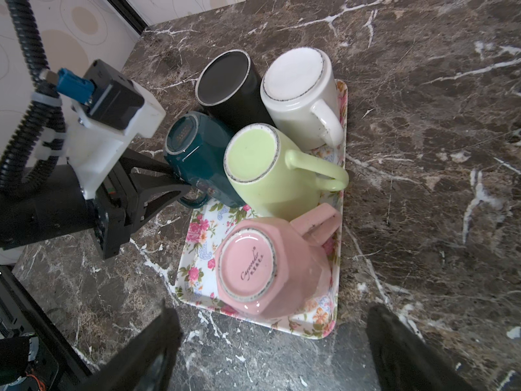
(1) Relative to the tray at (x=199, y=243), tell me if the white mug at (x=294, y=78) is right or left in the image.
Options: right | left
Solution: right
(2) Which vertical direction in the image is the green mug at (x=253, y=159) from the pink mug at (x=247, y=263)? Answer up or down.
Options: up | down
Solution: up
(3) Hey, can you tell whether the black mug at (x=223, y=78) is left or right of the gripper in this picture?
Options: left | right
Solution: left
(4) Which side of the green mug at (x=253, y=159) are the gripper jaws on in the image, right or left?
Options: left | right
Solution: right
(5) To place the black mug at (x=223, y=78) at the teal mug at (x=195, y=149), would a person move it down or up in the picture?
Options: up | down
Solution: down
